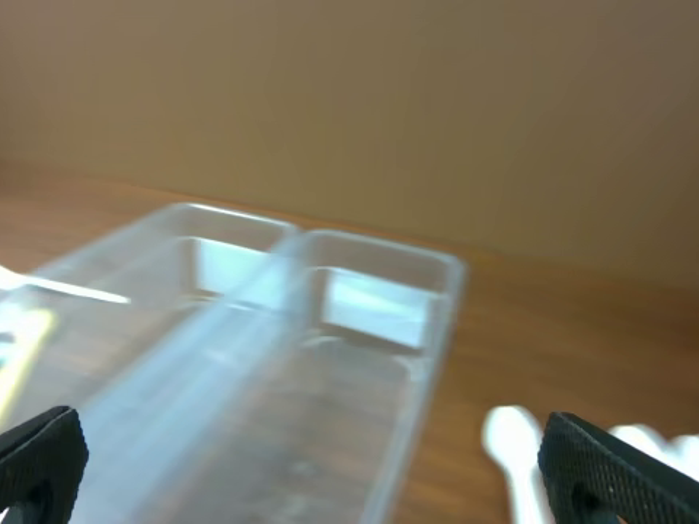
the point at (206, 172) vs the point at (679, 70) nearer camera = the point at (679, 70)
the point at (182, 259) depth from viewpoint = 43.8 centimeters
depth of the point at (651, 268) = 57.1 centimeters
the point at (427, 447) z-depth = 33.1 centimeters
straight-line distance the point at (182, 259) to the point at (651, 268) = 52.4 centimeters
